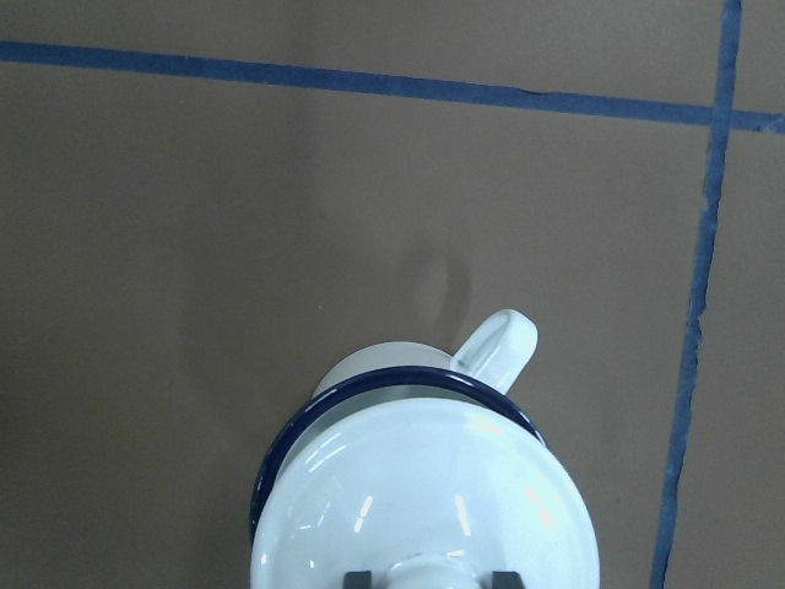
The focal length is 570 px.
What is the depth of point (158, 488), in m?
0.299
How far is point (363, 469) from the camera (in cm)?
16.5
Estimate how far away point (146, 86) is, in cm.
28.1
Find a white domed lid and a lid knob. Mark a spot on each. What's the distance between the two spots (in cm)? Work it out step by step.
White domed lid: pixel (429, 503), depth ≈ 16.2 cm
Lid knob: pixel (423, 572), depth ≈ 15.2 cm
Difference in the image plane ≈ 1.5 cm
Depth difference = 16.2 − 15.2 = 1.0 cm
Distance = √(difference in the image plane² + depth difference²) = √(1.5² + 1.0²) = 1.8 cm
